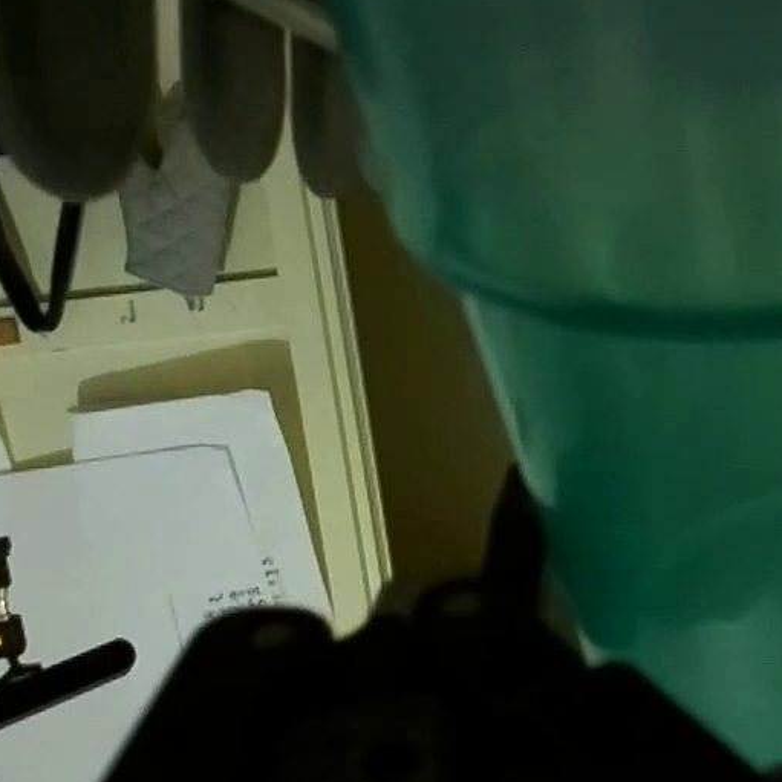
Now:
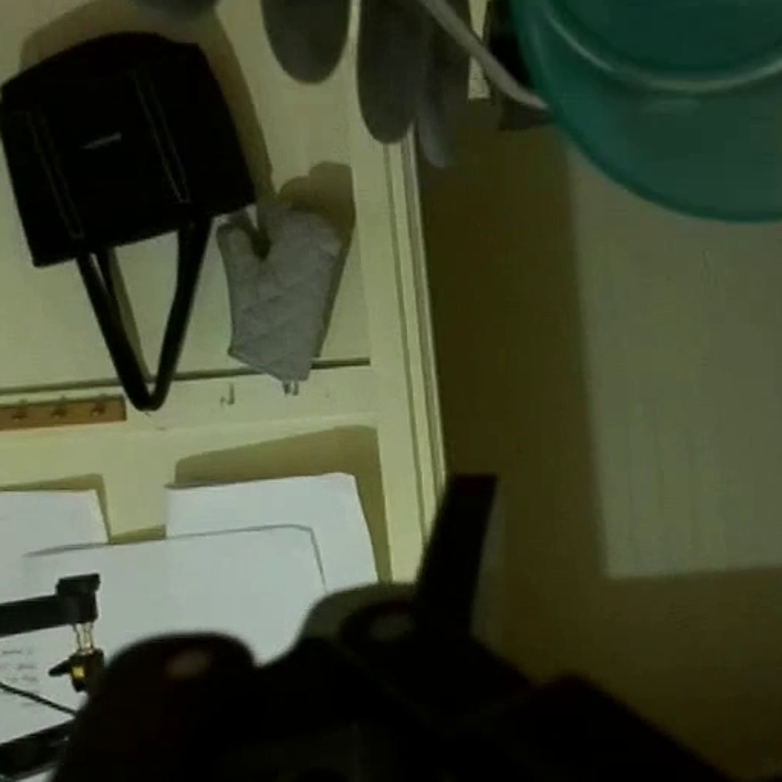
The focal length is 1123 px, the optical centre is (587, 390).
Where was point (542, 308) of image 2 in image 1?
hidden
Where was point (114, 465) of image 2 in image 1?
[10, 390]
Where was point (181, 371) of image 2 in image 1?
[75, 289]
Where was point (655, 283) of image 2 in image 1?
hidden
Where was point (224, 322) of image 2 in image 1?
[118, 236]
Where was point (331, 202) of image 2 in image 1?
hidden
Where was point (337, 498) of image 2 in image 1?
[252, 415]
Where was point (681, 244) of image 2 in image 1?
hidden
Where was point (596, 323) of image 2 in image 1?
hidden
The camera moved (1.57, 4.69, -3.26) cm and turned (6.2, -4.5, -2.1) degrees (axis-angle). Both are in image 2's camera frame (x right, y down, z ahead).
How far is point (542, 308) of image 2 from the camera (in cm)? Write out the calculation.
Same point in image 1: hidden, so can't triangulate
Depth by eye ≈ 269.5 cm
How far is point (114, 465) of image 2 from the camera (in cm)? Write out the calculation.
Same point in image 1: (10, 390)
Lens distortion: small
Corrected for the turn = (10, 390) rotated by (-6.2, 4.5, 2.1) degrees = (113, 491)
Parallax in y = 491 - 465 = 26 px
Pixels from centre = 491 - 390 = 101 px
Depth = (focal length * move down - pixels from centre * move ahead) / parallax = (1123 * 4.69 - 101 * (-3.26)) / 26 = (5266.87 - (-329.26)) / 26 = 5596.13 / 26 = 215.2 cm
